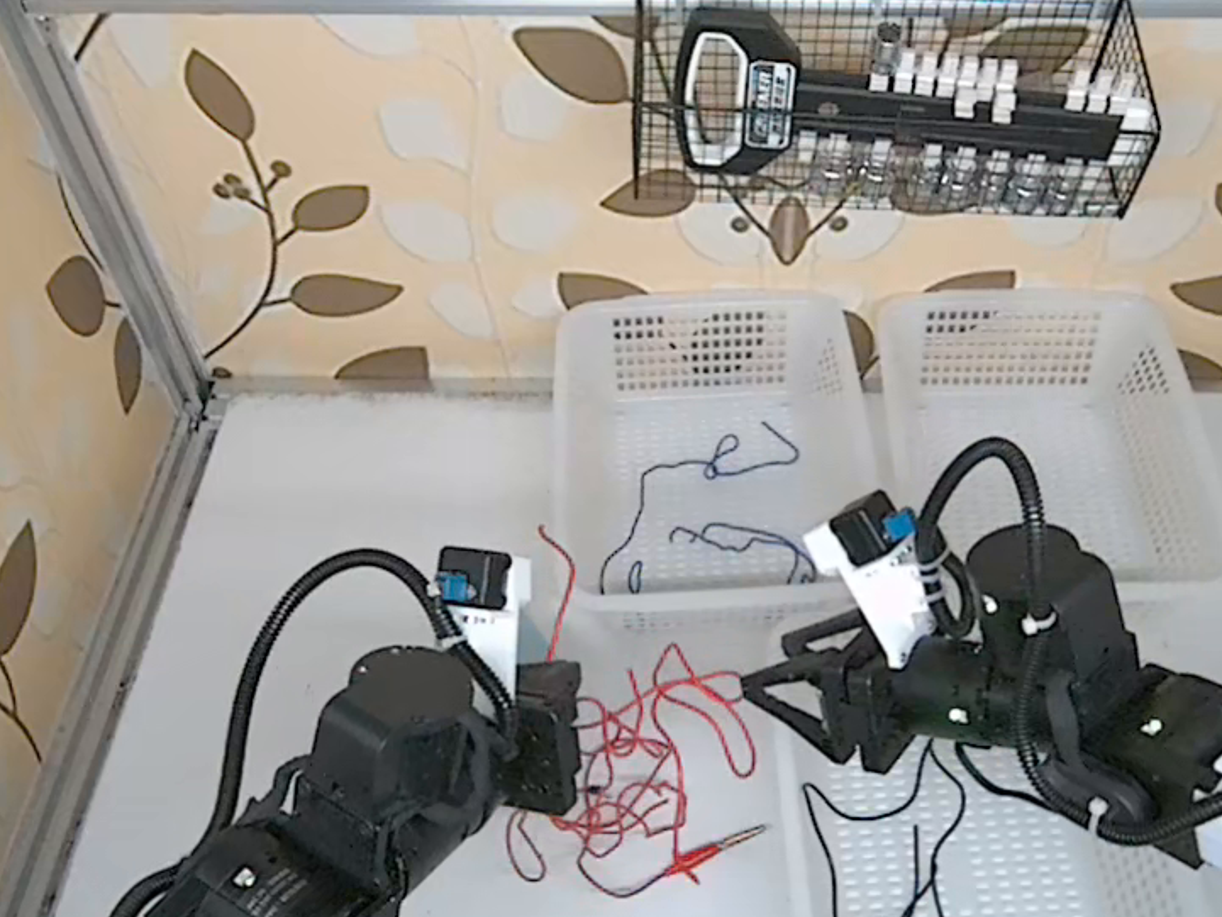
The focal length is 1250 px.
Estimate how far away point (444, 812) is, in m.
0.59
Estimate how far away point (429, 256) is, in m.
1.15
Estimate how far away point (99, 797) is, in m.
0.96
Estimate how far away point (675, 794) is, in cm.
94.0
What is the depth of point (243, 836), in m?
0.55
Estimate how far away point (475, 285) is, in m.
1.17
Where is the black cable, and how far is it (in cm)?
(922, 873), 90.6 cm
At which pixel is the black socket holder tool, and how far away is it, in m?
(743, 94), 0.851 m
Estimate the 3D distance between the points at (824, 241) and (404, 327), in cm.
41.2
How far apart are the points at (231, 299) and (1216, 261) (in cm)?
91.9
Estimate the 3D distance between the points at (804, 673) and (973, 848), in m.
0.31
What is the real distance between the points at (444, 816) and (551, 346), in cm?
60.7
